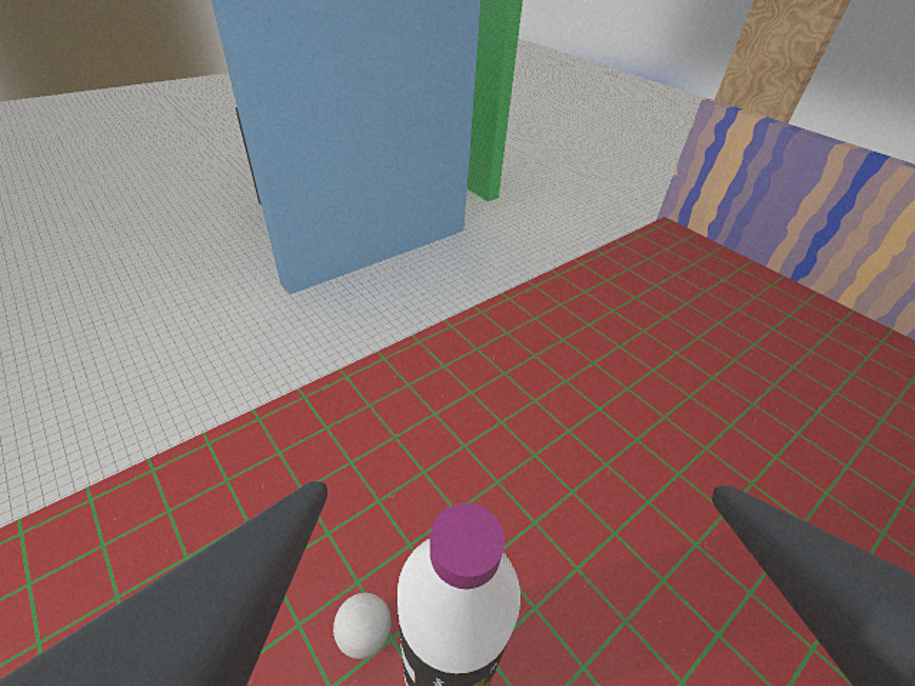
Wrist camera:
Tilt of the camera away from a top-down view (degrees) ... 46
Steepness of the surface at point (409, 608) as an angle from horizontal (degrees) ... 66
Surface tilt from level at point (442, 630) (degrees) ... 66
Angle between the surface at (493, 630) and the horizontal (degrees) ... 66
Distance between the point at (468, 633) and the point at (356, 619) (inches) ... 5
